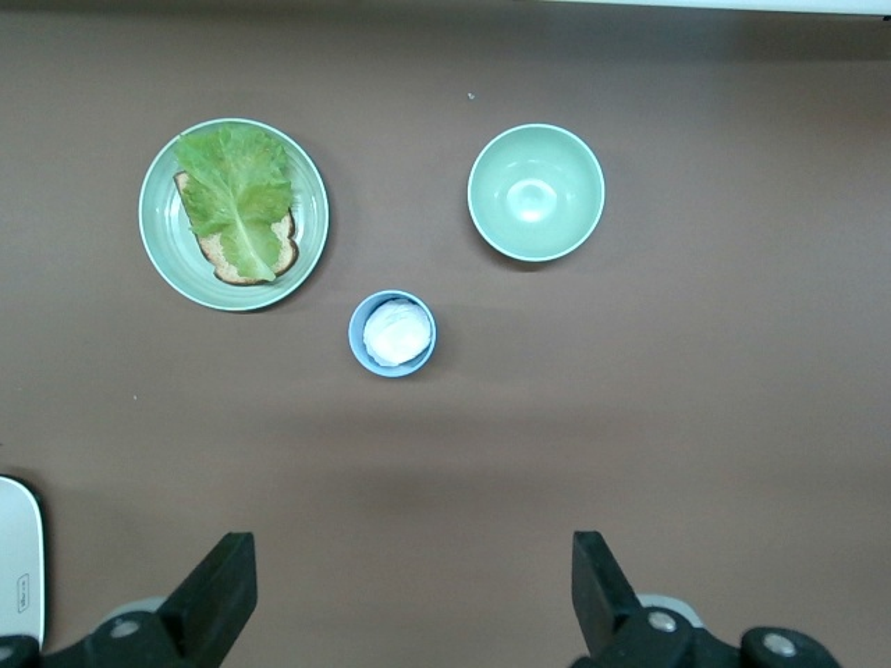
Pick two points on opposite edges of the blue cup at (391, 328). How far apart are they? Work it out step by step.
Real size ≈ 8.5 cm
Edges: (391, 290), (391, 376)
Size in pixels = 376 − 290 = 86 px
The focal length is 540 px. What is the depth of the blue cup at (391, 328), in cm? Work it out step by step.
Depth = focal length × real size ÷ size in pixels = 540 × 8.5 ÷ 86 = 53.4 cm
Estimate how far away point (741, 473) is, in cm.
60.1
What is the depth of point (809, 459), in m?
0.600
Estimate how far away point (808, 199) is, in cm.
58.4
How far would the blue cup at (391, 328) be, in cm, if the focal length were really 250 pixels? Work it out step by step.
Depth = focal length × real size ÷ size in pixels = 250 × 8.5 ÷ 86 = 24.7 cm
